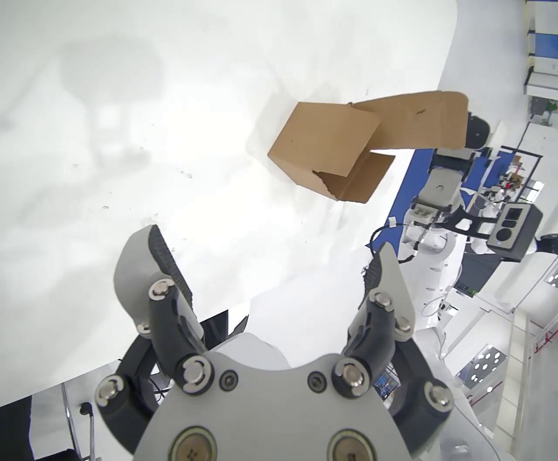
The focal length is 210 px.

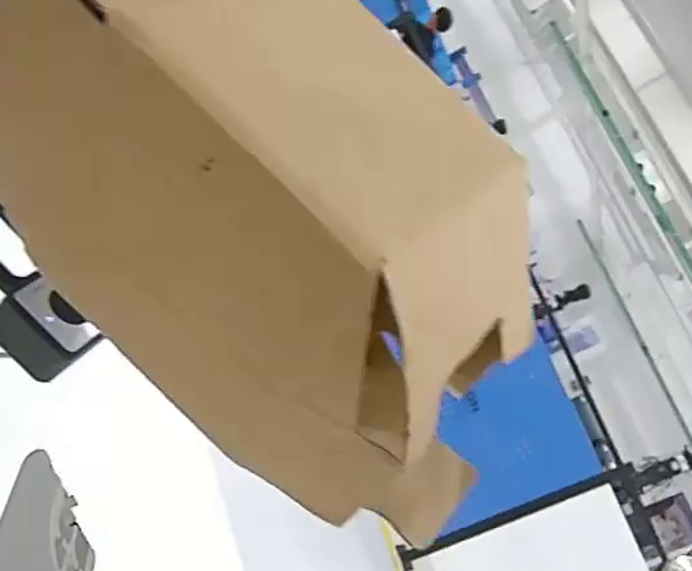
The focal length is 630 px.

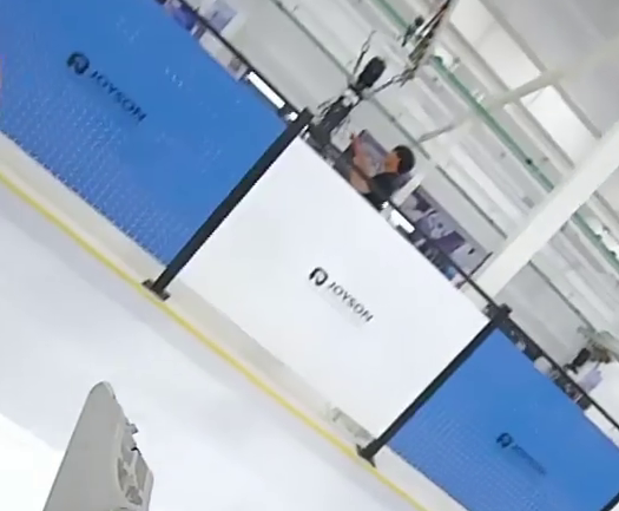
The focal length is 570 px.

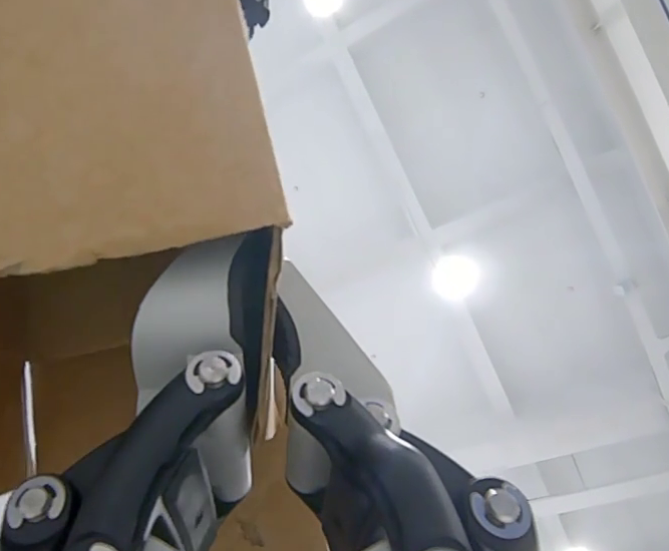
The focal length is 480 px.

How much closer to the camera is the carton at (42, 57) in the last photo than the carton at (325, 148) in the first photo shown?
12.9 cm

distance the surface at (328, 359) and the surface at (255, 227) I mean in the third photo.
70.8 cm

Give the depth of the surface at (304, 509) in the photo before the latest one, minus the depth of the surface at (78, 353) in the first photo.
191.4 cm

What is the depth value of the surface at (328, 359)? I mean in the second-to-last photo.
284.0 cm

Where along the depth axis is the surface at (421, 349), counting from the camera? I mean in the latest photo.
520.9 cm

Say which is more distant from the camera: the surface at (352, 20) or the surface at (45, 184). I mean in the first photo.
the surface at (352, 20)

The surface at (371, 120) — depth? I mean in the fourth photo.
486.4 cm

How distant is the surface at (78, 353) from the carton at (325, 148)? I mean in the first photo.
37.3 cm

